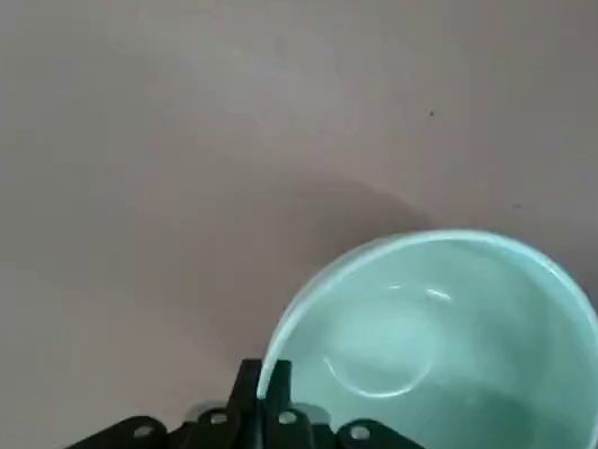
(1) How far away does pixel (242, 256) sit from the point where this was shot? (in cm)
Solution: Approx. 22.7 centimetres
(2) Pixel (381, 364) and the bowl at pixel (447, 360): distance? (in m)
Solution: Approx. 0.029 metres
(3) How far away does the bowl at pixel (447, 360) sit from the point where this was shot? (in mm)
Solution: Approx. 192 millimetres
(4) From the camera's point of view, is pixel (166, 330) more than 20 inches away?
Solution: No
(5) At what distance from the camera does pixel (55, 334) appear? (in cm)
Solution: Approx. 25.9 centimetres
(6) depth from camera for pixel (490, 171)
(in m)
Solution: Approx. 0.198 metres
